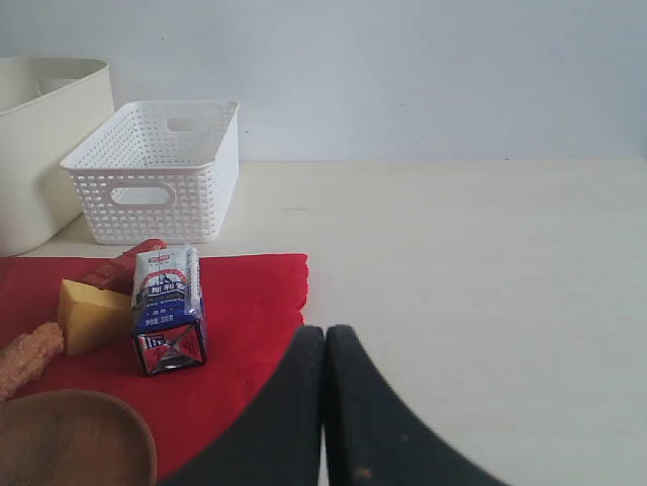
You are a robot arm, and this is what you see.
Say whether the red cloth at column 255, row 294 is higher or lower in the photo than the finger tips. higher
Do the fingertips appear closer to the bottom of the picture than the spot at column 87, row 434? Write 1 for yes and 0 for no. 0
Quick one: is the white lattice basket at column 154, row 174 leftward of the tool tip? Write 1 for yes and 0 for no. 1
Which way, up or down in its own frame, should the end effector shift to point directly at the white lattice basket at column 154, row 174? down
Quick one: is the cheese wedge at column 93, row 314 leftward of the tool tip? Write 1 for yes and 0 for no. 1
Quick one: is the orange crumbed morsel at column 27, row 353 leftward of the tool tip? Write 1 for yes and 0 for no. 1
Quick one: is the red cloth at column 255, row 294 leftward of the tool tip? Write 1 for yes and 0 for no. 1
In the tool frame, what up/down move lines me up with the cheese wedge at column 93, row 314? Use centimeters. 12.1 down
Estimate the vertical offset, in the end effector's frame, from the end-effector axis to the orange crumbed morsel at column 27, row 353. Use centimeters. 13.1 down
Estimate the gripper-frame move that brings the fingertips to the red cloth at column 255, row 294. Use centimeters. 5.6 left, 13.4 down, 28.2 forward
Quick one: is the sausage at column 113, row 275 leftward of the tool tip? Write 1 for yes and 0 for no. 1
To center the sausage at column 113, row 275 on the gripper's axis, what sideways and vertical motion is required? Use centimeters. 17.5 left, 11.7 down
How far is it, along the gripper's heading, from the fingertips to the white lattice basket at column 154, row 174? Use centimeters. 35.7
